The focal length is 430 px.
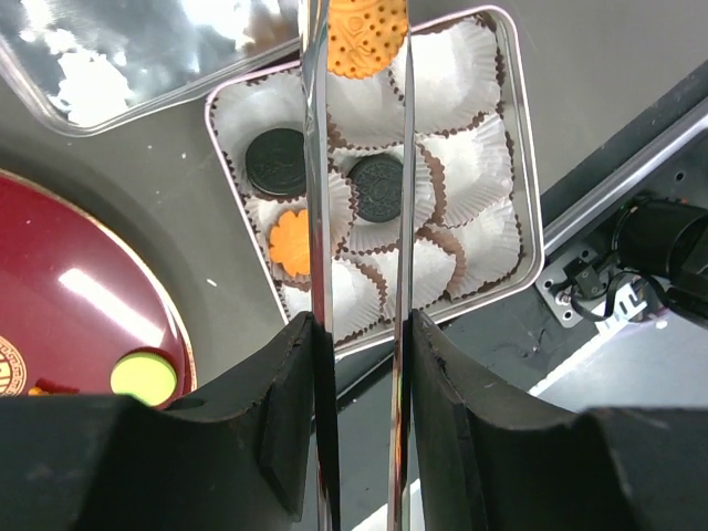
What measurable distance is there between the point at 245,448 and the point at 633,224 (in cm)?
37.0

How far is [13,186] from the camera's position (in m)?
0.250

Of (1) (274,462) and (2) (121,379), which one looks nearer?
(1) (274,462)

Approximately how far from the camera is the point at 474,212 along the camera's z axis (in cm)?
29.8

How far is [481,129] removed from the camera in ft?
0.987

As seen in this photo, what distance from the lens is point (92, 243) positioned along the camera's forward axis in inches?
10.99

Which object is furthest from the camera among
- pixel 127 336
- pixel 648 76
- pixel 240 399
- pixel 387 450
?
pixel 387 450

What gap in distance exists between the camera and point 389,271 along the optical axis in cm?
30.8

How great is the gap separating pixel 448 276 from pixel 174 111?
0.707 feet

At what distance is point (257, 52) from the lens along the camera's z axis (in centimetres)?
25.7

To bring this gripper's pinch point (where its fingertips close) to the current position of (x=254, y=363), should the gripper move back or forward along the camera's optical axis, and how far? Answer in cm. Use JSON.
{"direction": "back", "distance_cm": 5.1}

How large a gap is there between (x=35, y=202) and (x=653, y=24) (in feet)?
1.448

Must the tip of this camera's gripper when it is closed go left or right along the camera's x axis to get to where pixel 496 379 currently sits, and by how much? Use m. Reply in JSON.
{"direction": "right", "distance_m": 0.027}

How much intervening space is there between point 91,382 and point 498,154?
336 mm

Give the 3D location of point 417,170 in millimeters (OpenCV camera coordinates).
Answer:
(39, -65, 293)

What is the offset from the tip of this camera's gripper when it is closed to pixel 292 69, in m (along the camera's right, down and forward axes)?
(-0.040, -0.133, 0.099)

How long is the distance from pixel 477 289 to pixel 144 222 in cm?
23.6

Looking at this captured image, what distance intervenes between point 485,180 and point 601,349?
0.731ft

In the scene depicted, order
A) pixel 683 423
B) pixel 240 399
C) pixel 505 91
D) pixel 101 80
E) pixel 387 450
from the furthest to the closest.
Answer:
pixel 387 450 → pixel 505 91 → pixel 101 80 → pixel 240 399 → pixel 683 423

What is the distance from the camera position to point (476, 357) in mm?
383

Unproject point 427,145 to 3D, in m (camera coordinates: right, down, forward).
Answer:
(0.044, -0.079, 0.282)

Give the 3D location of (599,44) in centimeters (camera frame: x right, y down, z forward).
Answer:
(17.5, -16.2, 31.2)

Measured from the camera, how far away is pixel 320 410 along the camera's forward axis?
0.128 m

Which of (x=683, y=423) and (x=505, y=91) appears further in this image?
(x=505, y=91)

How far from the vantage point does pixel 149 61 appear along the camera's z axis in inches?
9.53

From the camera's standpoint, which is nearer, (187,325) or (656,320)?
(187,325)

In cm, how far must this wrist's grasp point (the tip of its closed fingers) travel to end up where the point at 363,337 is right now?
15.8
